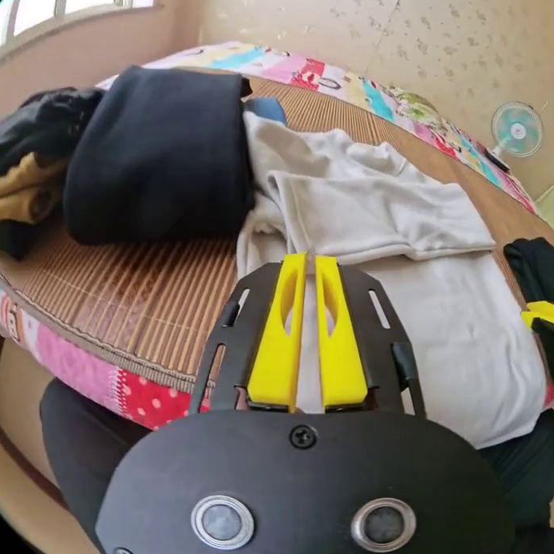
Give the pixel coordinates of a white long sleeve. (437, 318)
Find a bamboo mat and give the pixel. (127, 293)
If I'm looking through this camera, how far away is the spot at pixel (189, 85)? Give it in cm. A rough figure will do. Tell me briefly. The camera sees the spot at pixel (189, 85) at a depth of 23 centimetres.
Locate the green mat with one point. I don't see a green mat.
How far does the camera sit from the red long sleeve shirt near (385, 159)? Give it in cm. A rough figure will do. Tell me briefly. I don't see the red long sleeve shirt anywhere in the frame.
